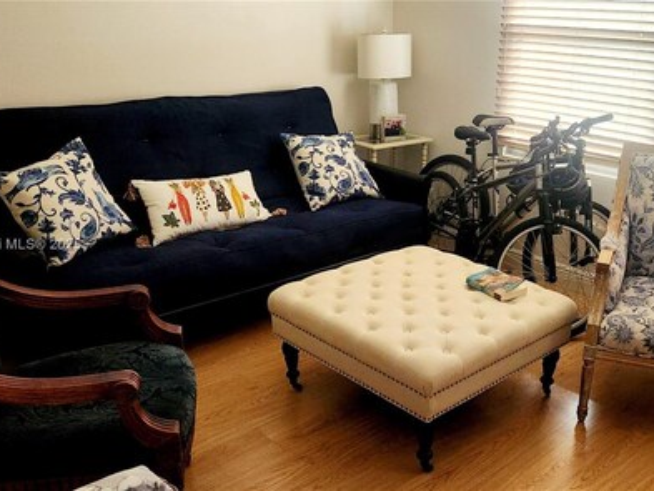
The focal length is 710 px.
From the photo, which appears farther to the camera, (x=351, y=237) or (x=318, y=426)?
(x=351, y=237)

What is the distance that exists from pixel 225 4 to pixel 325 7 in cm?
61

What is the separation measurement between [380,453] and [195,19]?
7.60 feet

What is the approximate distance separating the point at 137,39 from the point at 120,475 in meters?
2.42

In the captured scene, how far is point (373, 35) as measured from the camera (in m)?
3.85

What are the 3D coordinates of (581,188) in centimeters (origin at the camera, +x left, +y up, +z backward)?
(-110, 25, -299)

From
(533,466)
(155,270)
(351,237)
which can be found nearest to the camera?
(533,466)

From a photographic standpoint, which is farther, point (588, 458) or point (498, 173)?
point (498, 173)

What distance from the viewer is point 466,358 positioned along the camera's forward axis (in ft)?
6.83

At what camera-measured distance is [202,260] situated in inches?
112

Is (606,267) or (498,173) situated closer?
(606,267)

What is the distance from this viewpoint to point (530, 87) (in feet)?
11.8

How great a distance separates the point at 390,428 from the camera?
2.42m

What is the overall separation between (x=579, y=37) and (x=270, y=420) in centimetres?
228

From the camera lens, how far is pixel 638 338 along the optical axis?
220 cm

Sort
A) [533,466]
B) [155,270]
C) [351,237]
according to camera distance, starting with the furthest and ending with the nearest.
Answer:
1. [351,237]
2. [155,270]
3. [533,466]

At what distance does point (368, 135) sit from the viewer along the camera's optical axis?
169 inches

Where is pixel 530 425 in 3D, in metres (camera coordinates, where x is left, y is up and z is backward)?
(-0.70, -0.62, -2.39)

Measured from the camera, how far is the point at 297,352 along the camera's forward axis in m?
2.64

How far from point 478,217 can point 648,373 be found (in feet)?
3.86

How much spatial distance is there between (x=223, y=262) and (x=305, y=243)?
0.40 meters

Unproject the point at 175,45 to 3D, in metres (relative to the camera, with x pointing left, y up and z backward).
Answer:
(0.72, 0.96, -3.52)

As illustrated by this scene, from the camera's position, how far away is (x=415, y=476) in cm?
217
